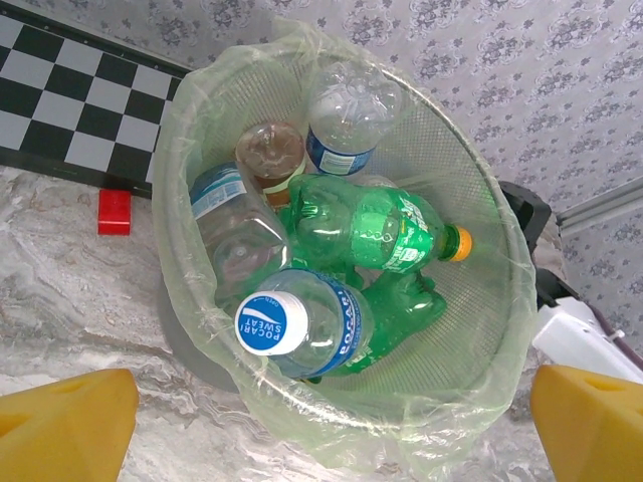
Measuring how far the small red block at (115, 203) is from the green bottle at (376, 228), with the tape's end hooked on the green bottle at (376, 228), which way does the tape run across the photo: left or right?
Answer: Left
To correct an aim that landed on the green bottle at (376, 228) when the small red block at (115, 203) was the target, which way in the image should it move, right or left?
Answer: Left
Suppose a depth-based mist overlay is applied to the picture. Which of the green bottle at (376, 228) or the small red block at (115, 203) would be hidden more by the mist?
Answer: The small red block
